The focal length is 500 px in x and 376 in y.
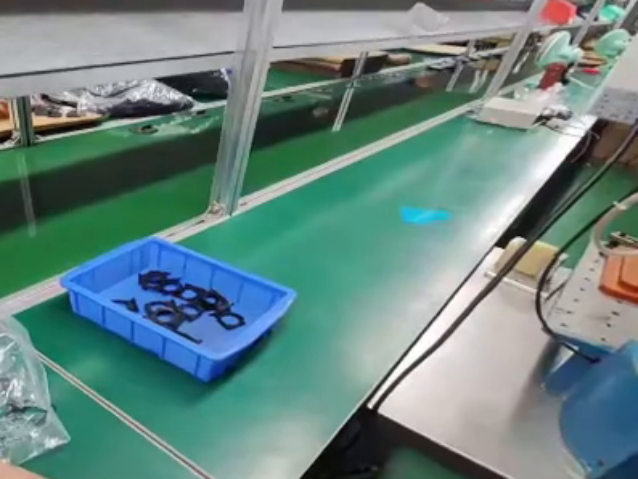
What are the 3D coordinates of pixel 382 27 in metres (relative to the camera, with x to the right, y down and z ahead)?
(0.149, -0.708, 1.340)

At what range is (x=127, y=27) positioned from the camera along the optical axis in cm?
61.9

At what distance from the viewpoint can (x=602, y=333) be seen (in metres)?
0.707

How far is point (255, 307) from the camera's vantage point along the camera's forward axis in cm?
65.9

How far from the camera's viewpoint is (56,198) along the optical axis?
1251 millimetres

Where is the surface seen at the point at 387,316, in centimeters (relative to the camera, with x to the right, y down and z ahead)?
(9.5, 15.5, 83.3)

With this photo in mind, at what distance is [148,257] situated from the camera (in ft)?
2.287

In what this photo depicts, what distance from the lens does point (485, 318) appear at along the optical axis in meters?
0.904

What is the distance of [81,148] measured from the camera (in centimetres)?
124.0

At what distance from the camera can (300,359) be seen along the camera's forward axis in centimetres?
65.2

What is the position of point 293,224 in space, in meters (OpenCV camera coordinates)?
(-0.056, -0.040, 1.023)

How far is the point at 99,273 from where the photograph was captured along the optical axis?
62.2 centimetres
